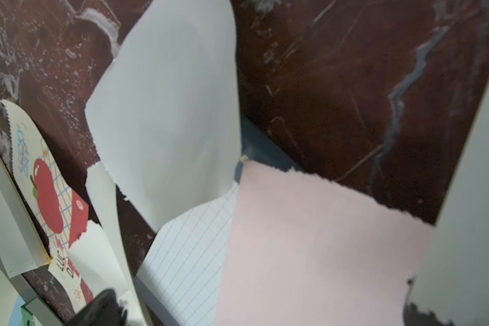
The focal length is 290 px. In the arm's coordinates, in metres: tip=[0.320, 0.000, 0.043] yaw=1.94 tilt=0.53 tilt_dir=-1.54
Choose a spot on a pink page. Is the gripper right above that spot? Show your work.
Pink page: pixel (315, 263)
Where the gripper would land: (294, 253)
Error right in the picture ≈ 0.009 m
Error up in the picture ≈ -0.001 m
Picture right, in the arm's axes = (cos(yaw), sin(yaw)) = (cos(1.94), sin(1.94)) = (-0.361, 0.933)
Picture up, in the arm's axes = (-sin(yaw), cos(yaw)) = (-0.933, -0.361)
Move = error right * picture right + error up * picture up = 0.009 * (-0.361, 0.933) + (-0.001) * (-0.933, -0.361) = (-0.002, 0.009) m
New position = tip + move = (0.320, 0.000) + (-0.002, 0.009) = (0.318, 0.009) m
Length of the move = sqrt((-0.002)^2 + 0.009^2) = 0.009 m
Lined up (within 0.02 m)? 0.009 < 0.02, so yes
